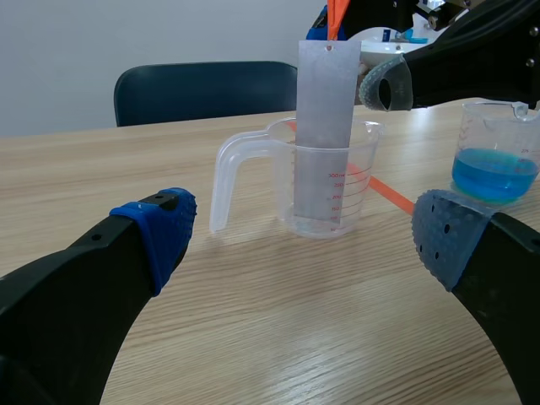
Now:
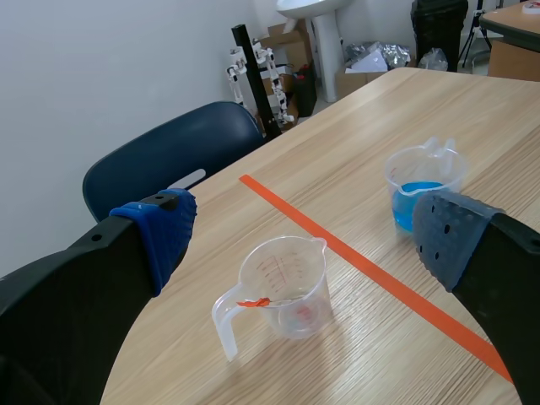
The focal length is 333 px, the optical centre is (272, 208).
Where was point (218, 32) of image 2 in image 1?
[293, 44]
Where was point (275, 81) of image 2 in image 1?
hidden
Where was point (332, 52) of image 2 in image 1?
hidden
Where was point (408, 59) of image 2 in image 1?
hidden
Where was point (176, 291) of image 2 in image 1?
[175, 173]
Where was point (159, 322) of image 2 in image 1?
[144, 190]
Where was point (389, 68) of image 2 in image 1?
hidden
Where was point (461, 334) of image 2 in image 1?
hidden
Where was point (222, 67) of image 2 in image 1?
hidden
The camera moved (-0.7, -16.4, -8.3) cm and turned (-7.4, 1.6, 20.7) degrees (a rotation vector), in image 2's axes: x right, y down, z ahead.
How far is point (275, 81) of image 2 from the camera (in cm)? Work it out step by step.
Match in image 1: hidden, so can't triangulate
Depth by eye: about 209.1 cm
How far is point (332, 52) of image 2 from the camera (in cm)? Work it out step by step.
Match in image 1: hidden, so can't triangulate
Depth by eye: about 233.8 cm
